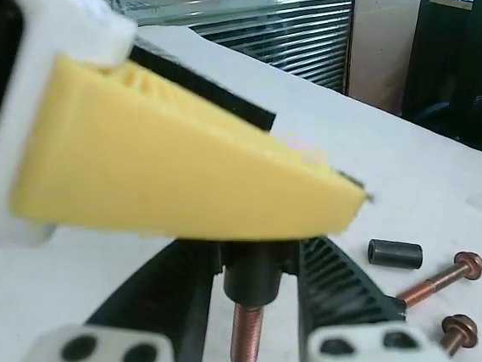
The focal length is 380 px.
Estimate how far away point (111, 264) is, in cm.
26.0
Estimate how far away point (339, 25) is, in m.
1.14
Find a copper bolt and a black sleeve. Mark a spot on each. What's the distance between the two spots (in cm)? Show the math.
Copper bolt: pixel (245, 333), depth: about 13.5 cm
Black sleeve: pixel (253, 276), depth: about 12.1 cm
Gap in the image plane: about 2.4 cm
Depth gap = 13.5 - 12.1 = 1.4 cm
Straight-line distance = sqrt(gap in the image plane^2 + depth gap^2) = sqrt(2.4^2 + 1.4^2) = 2.8 cm
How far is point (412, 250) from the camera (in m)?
0.27
